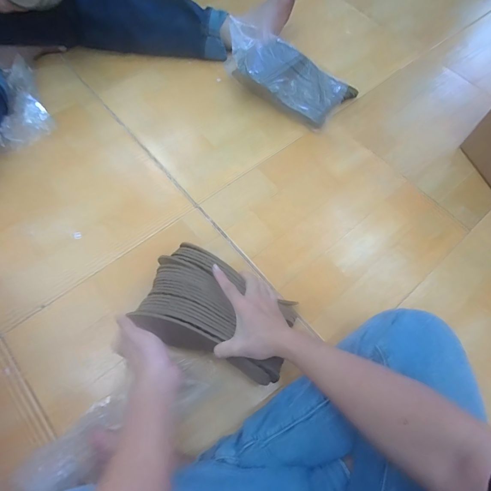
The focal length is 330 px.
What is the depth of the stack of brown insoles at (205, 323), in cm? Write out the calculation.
Edges: (141, 301), (279, 378)
Actual size ≈ 24.3 cm
Apparent size = √((279 - 141)² + (378 - 301)²) = 158 px
Depth = focal length × actual size / apparent size = 330 × 24.3 / 158 = 50.8 cm
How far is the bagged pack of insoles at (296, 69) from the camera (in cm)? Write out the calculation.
Edges: (230, 16), (352, 98)
Actual size ≈ 34.5 cm
Apparent size = √((352 - 230)² + (98 - 16)²) = 147 px
Depth = focal length × actual size / apparent size = 330 × 34.5 / 147 = 77.4 cm
